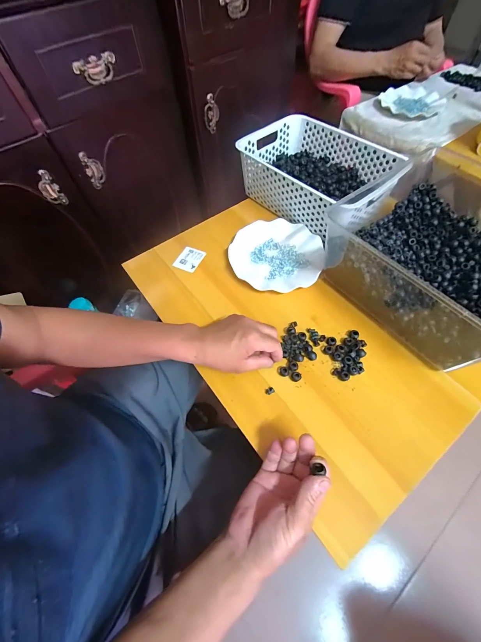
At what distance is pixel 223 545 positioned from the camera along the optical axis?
28.7cm

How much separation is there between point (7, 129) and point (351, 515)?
882 millimetres

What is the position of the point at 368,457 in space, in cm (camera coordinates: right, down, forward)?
(17.1, 18.3, 36.0)

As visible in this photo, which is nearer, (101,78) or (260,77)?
(101,78)

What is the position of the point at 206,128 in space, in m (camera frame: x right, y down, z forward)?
(-0.096, -0.546, 0.760)

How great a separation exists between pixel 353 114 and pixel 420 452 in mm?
969

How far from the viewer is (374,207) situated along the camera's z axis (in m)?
0.524

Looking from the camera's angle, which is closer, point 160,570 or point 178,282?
point 160,570

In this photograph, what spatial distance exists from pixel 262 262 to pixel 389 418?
344 mm

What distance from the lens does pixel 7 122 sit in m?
0.526

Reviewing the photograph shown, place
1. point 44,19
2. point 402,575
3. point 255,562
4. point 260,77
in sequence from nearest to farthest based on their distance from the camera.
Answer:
1. point 255,562
2. point 44,19
3. point 402,575
4. point 260,77

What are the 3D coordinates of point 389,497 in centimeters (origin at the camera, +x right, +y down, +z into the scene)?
(18.4, 21.8, 33.0)

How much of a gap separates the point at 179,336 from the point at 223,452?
231mm

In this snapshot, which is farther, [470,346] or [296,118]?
[296,118]

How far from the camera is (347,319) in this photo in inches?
18.65

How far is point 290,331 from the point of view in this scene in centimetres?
45.3

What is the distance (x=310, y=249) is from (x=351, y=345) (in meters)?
0.216

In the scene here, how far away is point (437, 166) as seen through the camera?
0.843 m

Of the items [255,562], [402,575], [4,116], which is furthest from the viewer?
[402,575]

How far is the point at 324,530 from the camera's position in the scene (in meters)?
0.324

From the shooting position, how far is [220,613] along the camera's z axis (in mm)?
257

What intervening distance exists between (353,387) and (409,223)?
0.344m

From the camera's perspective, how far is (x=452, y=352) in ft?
1.209
